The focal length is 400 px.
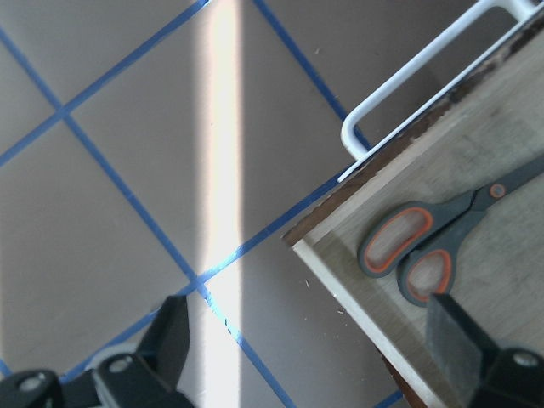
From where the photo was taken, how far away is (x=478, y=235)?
11.34 inches

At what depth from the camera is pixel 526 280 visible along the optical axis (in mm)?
289

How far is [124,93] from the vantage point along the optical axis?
0.409m

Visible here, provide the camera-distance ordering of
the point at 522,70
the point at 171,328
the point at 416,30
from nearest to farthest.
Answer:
1. the point at 171,328
2. the point at 522,70
3. the point at 416,30

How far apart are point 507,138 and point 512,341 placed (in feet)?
0.484

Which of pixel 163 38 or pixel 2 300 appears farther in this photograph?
pixel 2 300

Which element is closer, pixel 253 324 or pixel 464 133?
pixel 464 133

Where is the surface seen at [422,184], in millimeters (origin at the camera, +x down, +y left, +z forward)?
(-14, -103, 287)

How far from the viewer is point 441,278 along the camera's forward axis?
0.288 m

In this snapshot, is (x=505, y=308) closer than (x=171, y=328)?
No

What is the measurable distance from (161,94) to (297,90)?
0.139m

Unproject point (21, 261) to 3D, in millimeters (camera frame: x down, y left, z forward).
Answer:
(63, 277, 426)

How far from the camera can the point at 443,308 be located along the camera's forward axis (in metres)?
0.126

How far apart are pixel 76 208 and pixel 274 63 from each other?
255mm

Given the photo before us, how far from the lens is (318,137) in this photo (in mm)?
405

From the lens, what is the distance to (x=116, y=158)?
1.357ft

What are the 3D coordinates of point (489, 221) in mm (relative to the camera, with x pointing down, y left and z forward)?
(14, -152, 287)

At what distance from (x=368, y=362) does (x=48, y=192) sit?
381mm

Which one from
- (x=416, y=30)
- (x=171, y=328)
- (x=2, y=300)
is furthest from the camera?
(x=2, y=300)

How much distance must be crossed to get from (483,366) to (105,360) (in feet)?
0.311

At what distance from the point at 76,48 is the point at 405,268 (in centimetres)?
38.2

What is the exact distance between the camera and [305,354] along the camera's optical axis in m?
0.418

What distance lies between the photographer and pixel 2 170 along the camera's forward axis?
422 mm
